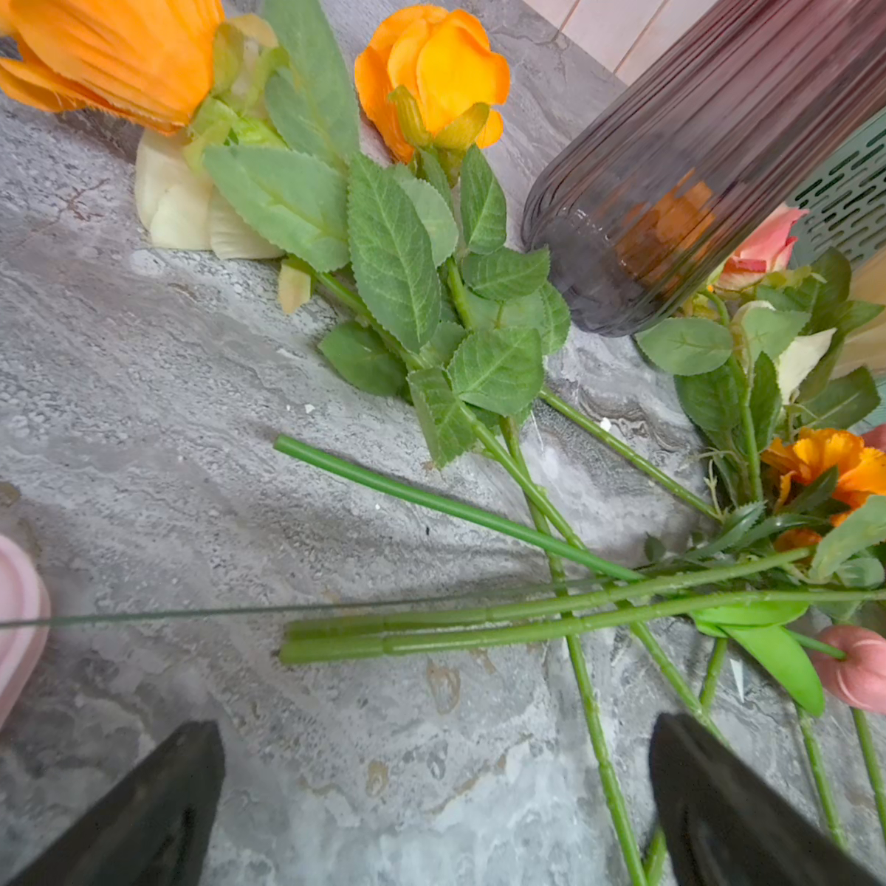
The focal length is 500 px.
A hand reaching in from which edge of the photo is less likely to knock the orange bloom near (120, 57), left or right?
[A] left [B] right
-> B
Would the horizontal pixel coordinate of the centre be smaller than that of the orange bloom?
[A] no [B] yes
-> A
